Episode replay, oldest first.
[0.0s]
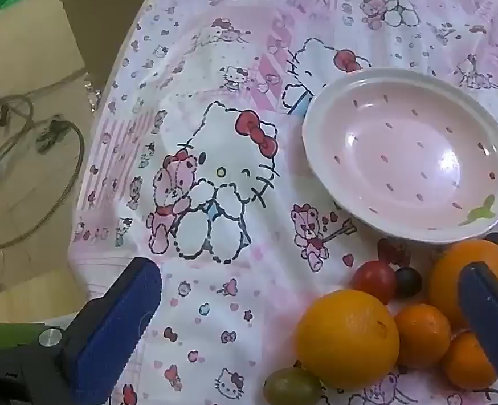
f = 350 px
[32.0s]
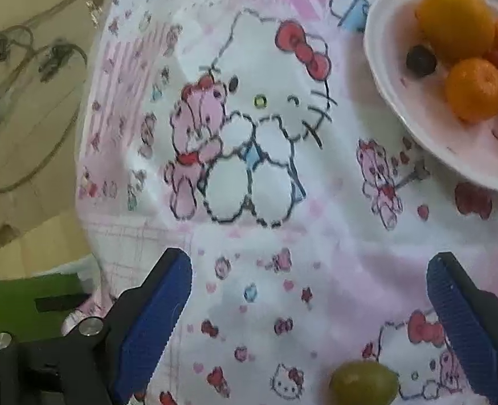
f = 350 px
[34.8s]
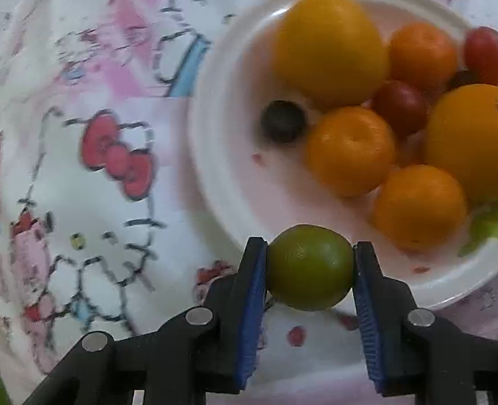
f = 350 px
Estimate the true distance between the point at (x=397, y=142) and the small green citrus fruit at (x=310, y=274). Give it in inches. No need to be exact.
Approx. 4 in.
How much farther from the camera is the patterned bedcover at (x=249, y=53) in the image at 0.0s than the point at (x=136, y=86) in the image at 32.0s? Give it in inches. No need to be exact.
4 in.
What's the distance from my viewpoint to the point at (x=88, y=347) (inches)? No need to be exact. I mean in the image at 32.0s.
Approx. 3 in.
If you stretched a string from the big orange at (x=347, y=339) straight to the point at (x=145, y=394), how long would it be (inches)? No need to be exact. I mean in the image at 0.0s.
Approx. 5 in.
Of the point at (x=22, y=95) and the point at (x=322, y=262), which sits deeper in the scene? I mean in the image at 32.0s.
The point at (x=22, y=95).
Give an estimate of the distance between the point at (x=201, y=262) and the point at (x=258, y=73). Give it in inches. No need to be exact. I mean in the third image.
Approx. 4 in.
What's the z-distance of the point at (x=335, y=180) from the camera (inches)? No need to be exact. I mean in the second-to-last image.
Approx. 7 in.
